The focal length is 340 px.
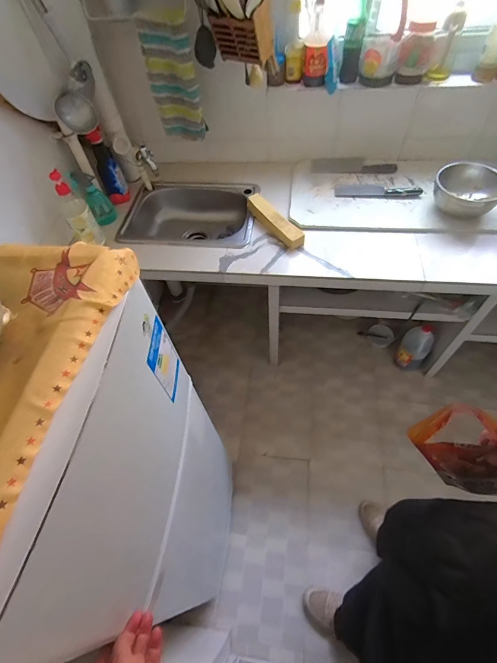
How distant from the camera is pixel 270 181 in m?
1.409

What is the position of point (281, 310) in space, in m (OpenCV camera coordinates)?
(0.127, -0.079, 1.300)

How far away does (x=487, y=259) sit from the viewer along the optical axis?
41.14 inches

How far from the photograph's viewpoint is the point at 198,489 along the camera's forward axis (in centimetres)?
129.0

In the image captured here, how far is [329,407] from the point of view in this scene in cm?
144.7

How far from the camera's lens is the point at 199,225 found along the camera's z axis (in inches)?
52.75

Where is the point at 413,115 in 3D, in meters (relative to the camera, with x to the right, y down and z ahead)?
(0.586, -0.767, 1.194)

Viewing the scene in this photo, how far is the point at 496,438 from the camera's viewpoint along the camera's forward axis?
1.668 ft

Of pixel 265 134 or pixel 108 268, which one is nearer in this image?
pixel 108 268

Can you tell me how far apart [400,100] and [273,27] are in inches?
19.06

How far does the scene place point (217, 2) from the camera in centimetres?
81.1

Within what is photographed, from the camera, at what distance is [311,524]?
4.224ft

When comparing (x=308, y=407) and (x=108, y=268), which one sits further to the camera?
(x=308, y=407)

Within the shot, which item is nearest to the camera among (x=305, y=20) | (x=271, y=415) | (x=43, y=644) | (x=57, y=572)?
(x=43, y=644)

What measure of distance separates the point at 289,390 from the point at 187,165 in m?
1.067

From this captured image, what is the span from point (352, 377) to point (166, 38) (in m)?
1.394

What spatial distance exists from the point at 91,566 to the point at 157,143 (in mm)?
1349

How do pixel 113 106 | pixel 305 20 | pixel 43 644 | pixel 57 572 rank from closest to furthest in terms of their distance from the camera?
pixel 43 644, pixel 57 572, pixel 305 20, pixel 113 106

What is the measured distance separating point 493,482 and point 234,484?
3.246ft

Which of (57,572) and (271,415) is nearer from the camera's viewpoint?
(57,572)

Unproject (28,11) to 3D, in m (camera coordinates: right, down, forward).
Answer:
(-0.519, -0.757, 0.795)

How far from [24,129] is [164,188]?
0.476 m

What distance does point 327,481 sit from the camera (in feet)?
4.462
